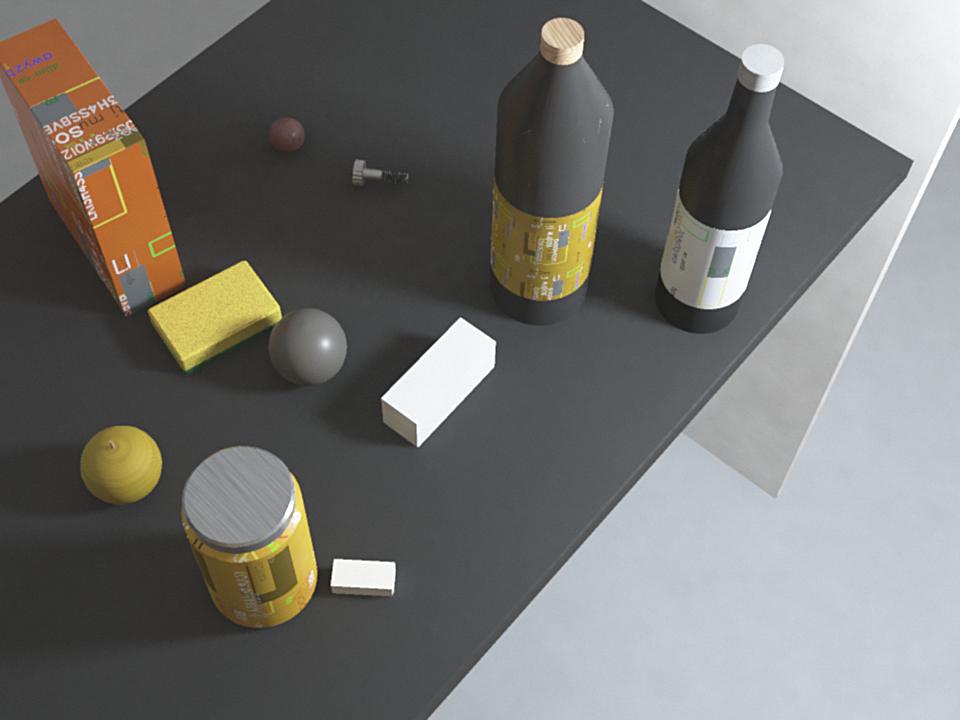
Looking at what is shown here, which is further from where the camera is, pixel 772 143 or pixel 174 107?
pixel 174 107

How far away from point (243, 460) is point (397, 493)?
0.622 ft

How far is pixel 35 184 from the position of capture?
49.95 inches

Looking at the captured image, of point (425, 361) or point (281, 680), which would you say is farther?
point (425, 361)

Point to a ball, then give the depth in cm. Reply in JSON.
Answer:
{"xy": [307, 347], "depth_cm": 110.9}

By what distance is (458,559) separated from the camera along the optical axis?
3.536 feet

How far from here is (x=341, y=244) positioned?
1.239m

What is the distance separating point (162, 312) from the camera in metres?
1.165

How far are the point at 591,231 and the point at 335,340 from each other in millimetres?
230

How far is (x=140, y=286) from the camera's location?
117.2cm

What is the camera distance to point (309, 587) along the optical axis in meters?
1.038

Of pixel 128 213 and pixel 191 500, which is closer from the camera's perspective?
pixel 191 500

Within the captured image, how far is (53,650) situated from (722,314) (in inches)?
24.17

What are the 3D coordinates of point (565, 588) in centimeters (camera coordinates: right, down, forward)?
(12.1, 32.3, 190.7)

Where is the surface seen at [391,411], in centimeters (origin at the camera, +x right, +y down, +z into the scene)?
(-7.3, 4.2, 111.3)

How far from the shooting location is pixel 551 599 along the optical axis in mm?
1898

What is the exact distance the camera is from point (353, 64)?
4.452 ft

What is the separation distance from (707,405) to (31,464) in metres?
1.080

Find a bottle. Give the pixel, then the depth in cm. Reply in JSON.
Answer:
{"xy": [548, 180], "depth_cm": 102.5}
